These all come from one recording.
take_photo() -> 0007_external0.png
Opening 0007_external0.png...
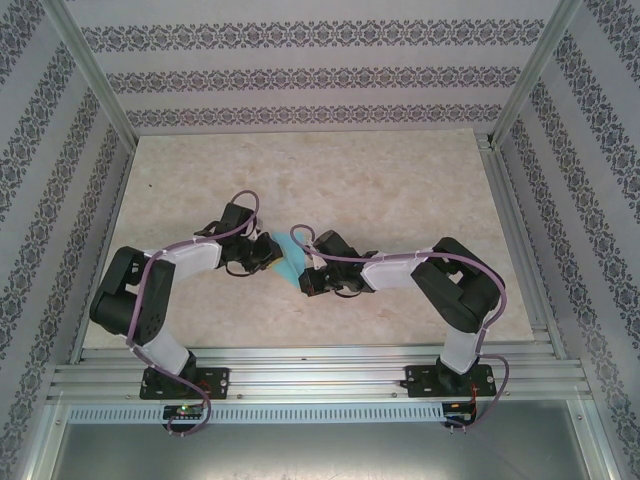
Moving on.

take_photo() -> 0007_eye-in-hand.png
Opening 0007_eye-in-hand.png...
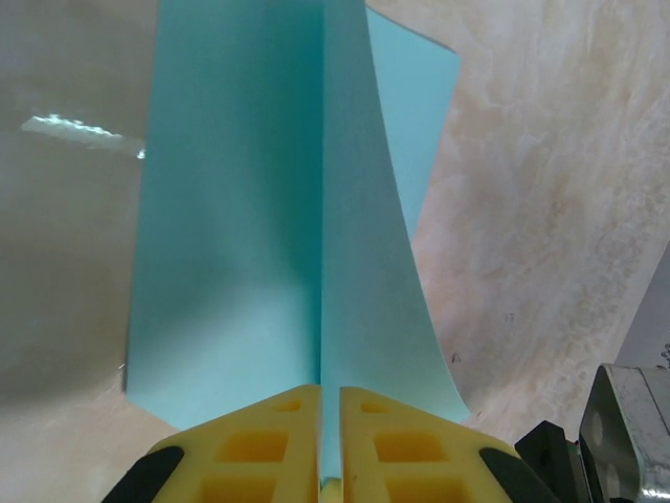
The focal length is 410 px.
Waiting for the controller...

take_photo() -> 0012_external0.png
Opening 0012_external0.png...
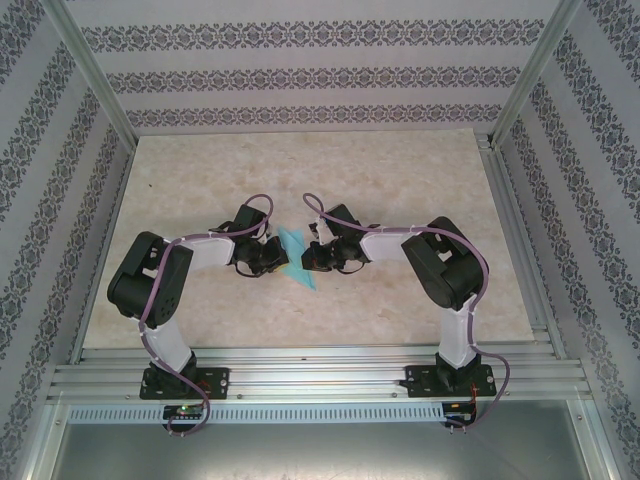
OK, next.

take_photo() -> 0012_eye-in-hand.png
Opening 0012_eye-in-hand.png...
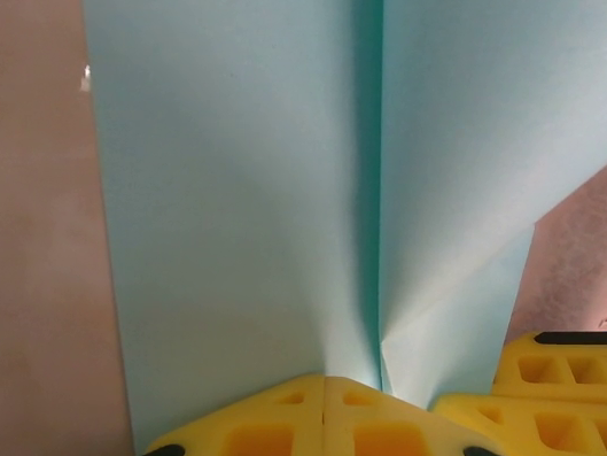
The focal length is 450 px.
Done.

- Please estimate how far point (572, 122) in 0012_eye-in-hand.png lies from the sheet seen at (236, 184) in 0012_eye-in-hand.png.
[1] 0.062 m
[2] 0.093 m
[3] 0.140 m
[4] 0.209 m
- 1
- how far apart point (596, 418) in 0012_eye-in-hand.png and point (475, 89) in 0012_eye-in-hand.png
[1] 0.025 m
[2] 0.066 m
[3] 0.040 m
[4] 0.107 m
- 2
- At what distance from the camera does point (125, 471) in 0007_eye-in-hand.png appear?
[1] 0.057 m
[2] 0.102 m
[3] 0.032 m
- 2
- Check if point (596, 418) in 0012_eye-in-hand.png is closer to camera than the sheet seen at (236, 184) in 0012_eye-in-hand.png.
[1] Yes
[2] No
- 2
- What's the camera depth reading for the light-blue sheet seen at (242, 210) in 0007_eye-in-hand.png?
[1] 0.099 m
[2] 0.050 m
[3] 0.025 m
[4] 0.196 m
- 1
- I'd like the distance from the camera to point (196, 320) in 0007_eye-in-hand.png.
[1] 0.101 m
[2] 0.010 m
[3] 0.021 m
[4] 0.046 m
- 1
